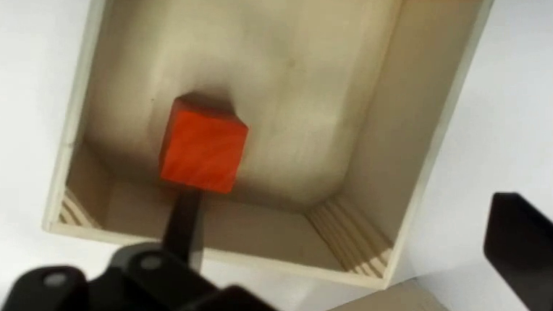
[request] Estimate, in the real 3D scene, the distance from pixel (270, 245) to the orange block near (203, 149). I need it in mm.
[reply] Approximately 47 mm
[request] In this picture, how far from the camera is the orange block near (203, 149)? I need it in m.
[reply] Approximately 0.21 m
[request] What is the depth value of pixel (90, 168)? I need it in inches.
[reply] Approximately 8 in
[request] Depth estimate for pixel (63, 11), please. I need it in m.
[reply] Approximately 0.21 m
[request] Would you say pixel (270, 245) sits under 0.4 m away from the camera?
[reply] Yes
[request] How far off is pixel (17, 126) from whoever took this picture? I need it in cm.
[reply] Approximately 22 cm
